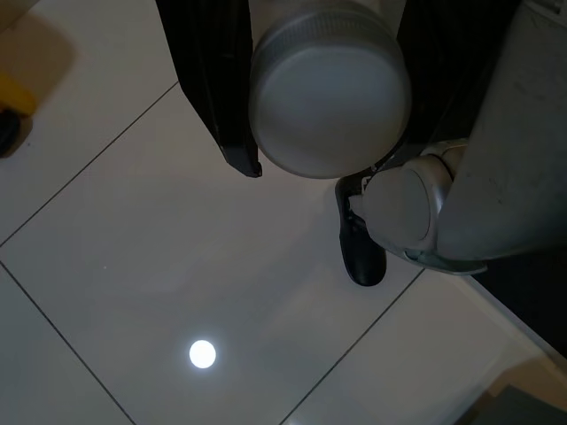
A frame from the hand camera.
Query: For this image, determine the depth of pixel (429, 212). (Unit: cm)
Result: It's about 25.5 centimeters away.
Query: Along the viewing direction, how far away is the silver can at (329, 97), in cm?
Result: Estimated at 7.5 centimeters.
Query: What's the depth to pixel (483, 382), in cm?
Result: Around 53.2 centimeters.
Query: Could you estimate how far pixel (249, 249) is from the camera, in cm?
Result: Estimated at 57.5 centimeters.
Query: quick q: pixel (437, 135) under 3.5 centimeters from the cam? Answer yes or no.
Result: No.
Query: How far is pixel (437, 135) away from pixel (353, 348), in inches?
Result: It comes to 20.9 inches.
